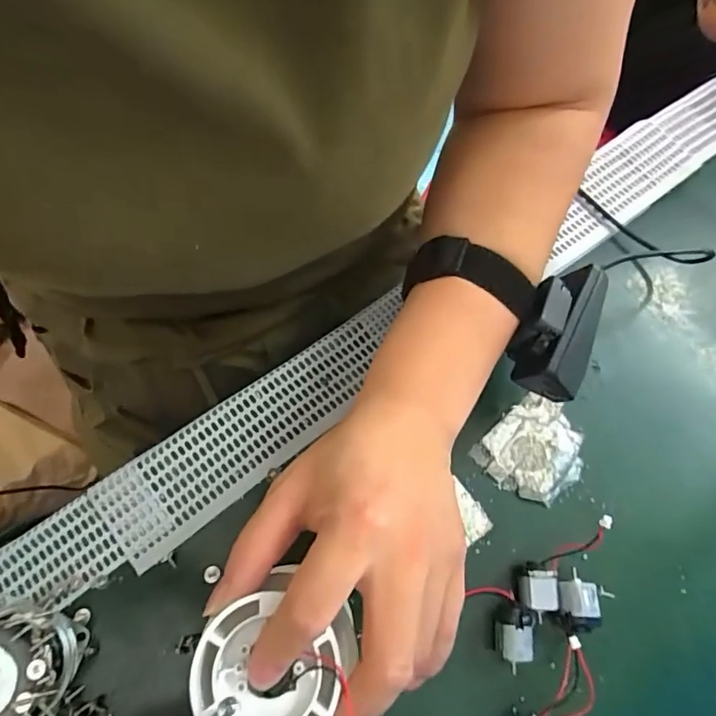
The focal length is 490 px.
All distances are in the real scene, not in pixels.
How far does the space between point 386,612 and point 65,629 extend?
183 mm

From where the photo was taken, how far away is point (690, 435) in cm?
31.5

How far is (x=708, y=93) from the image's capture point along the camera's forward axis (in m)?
0.402

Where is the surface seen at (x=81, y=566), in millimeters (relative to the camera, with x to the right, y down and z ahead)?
(-147, 111, 260)

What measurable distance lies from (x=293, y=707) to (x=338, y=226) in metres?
0.188

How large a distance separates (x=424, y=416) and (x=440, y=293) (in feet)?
0.207

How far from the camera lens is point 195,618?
255mm

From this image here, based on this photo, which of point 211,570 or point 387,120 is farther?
point 211,570

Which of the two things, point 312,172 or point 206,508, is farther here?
point 206,508

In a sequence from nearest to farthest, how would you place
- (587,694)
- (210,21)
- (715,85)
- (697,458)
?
(210,21), (587,694), (697,458), (715,85)

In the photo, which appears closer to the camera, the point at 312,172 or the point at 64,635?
the point at 312,172

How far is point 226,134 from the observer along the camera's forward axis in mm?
164

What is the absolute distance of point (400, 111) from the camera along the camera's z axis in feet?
0.598

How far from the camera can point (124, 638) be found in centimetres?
25.1

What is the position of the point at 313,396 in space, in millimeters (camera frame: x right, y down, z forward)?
(-27, 24, 299)

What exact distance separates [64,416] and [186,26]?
889mm

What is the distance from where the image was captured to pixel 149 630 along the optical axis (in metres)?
0.252

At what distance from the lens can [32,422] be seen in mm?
829

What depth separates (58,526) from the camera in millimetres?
265

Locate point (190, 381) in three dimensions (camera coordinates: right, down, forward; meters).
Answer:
(-0.117, 0.017, 0.342)

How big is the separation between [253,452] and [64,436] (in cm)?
73.3

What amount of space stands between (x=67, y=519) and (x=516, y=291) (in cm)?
26.9

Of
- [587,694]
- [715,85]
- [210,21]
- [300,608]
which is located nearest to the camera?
[210,21]
